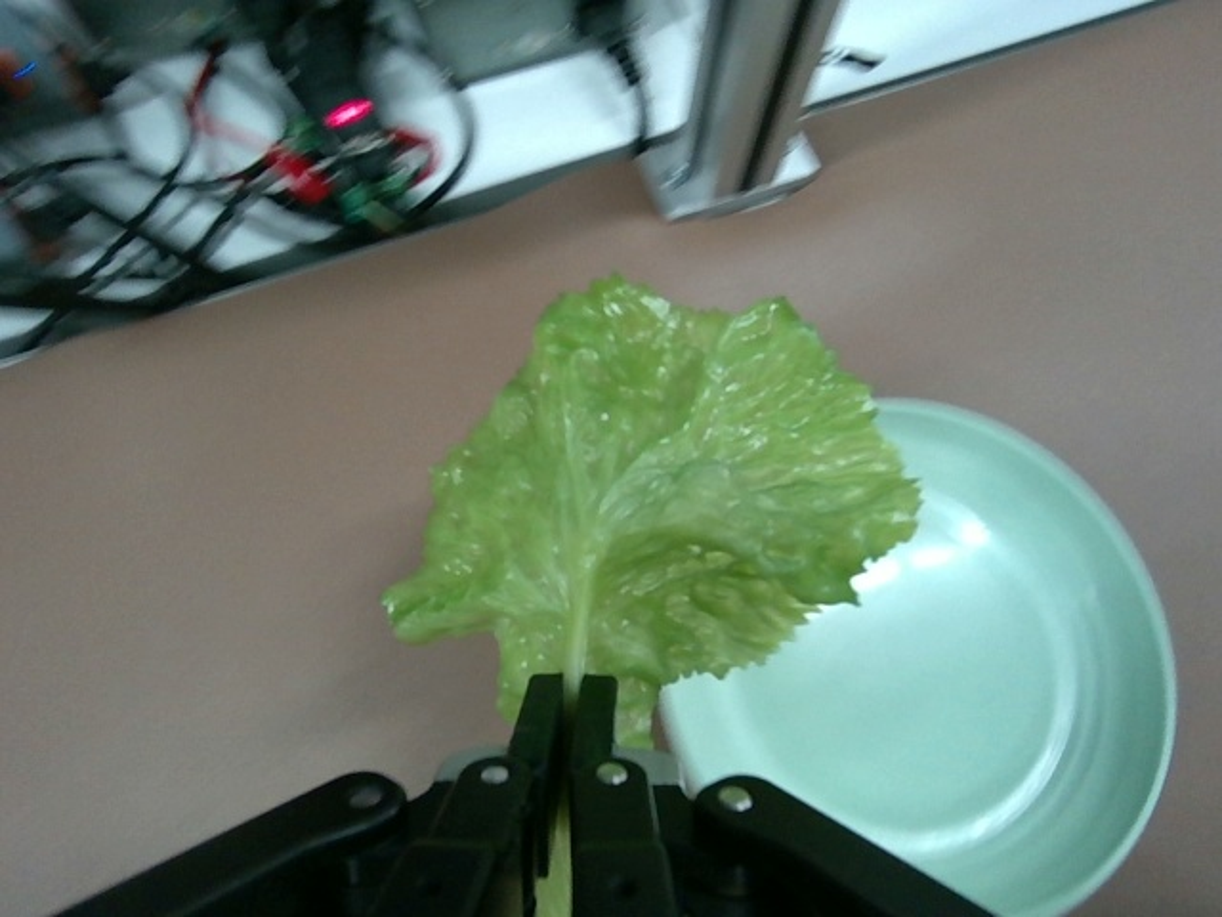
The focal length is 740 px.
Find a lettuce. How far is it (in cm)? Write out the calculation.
Position in the image: (680, 482)
Opposite edges: (507, 717), (803, 323)
Size in the image = √((803 − 507)² + (717 − 323)²) = 493 px
True size ≈ 12.8 cm
Depth = focal length × true size ÷ size in the image = 740 × 12.8 ÷ 493 = 19.2 cm
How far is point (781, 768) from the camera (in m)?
0.277
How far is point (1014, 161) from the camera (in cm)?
38.2
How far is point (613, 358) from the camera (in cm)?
19.7
